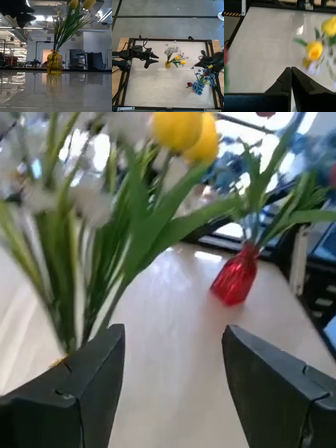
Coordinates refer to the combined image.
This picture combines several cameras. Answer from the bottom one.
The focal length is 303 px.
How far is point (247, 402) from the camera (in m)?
0.09
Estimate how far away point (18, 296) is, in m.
0.45
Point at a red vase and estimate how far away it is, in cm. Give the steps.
Location: (234, 279)
Opposite edges: (224, 264), (252, 283)
Apparent size = √((252 − 224)² + (283 − 264)²) = 34 px
Actual size ≈ 6.0 cm
Depth = focal length × actual size / apparent size = 303 × 6.0 / 34 = 53.5 cm
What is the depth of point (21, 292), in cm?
45.6
